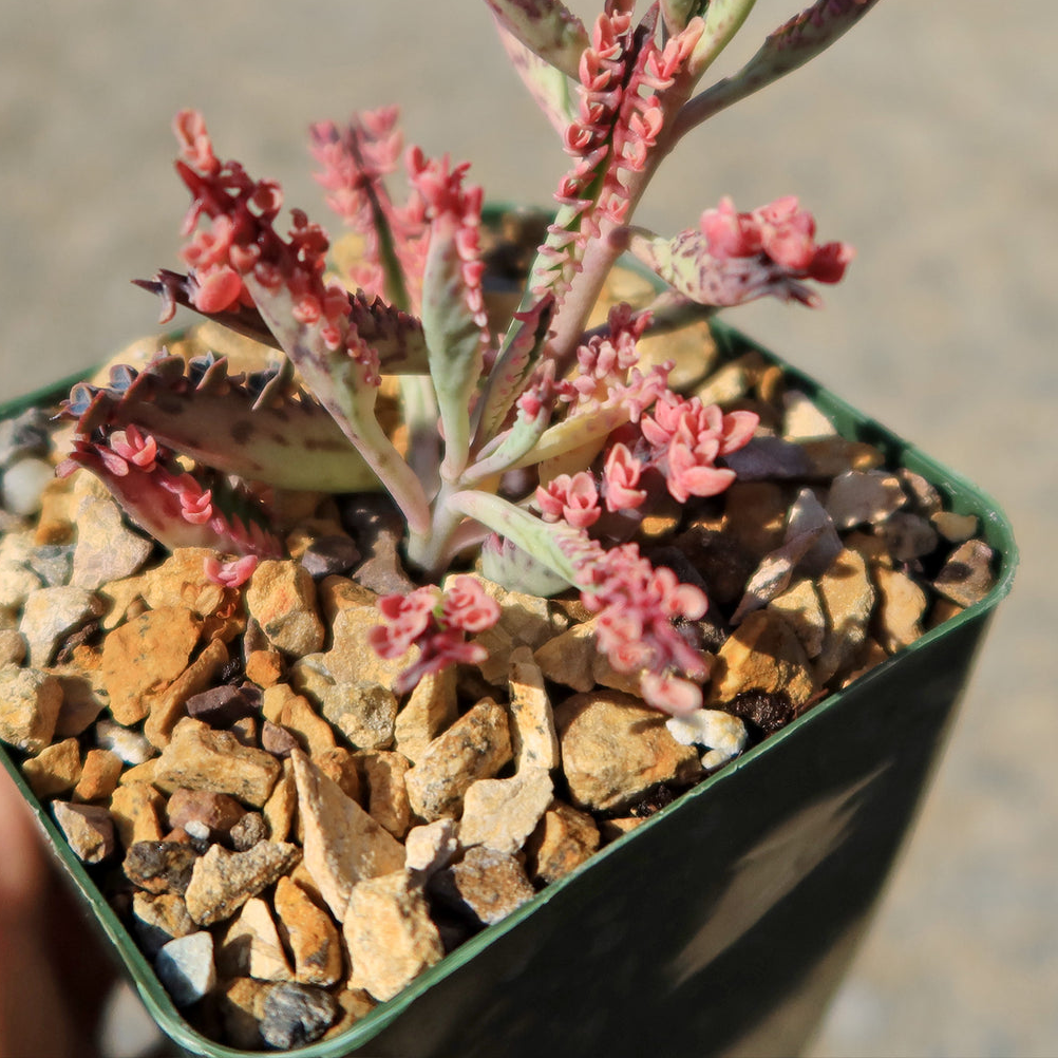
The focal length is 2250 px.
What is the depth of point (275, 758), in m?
0.195
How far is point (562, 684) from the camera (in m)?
0.198
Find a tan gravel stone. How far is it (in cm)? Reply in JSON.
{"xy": [339, 836], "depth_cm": 18.8}
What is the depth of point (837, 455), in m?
0.218
